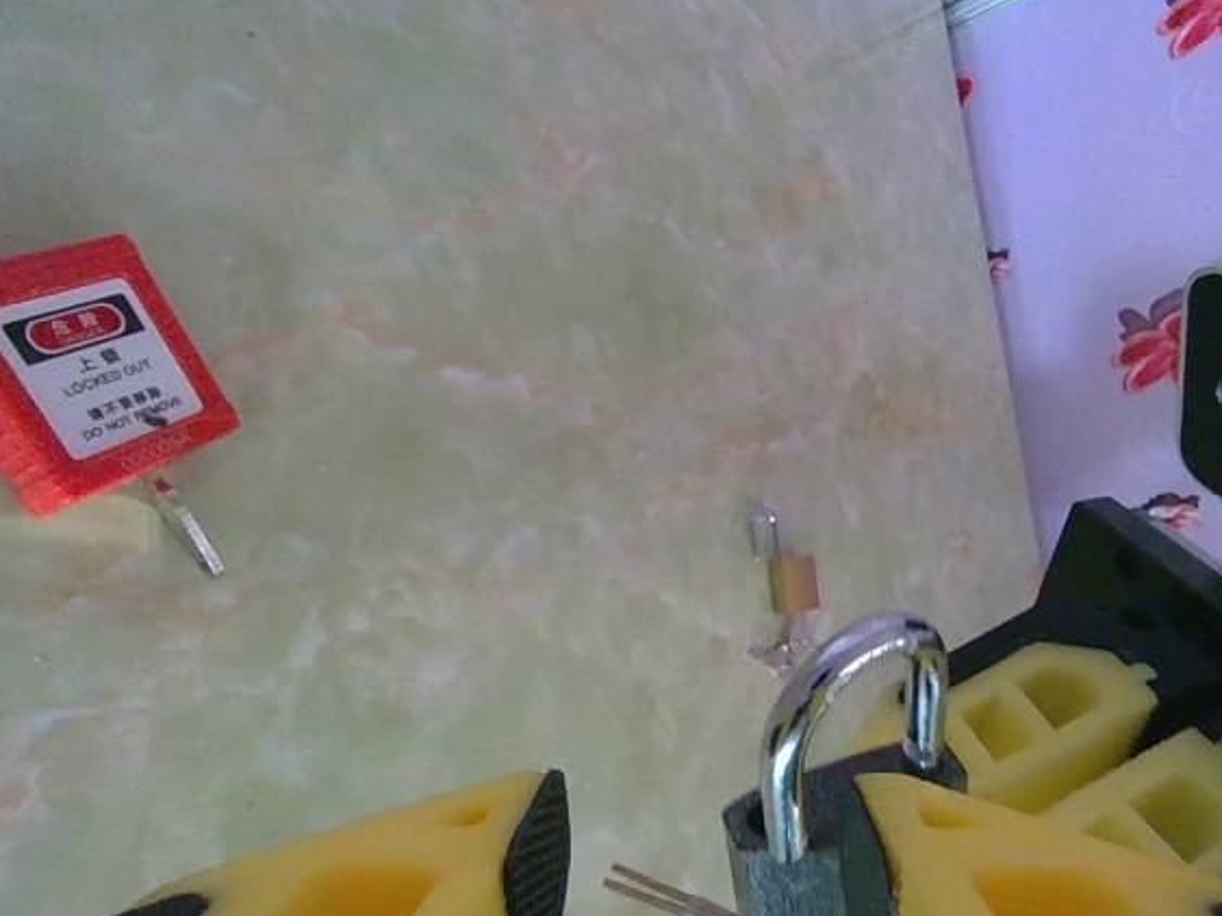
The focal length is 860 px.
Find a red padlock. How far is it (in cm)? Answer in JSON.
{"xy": [98, 365], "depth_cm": 16.5}
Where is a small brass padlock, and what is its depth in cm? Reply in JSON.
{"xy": [786, 582], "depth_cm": 37.7}
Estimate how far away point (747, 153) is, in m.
0.430
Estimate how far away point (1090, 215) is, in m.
0.737
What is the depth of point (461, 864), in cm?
7.0
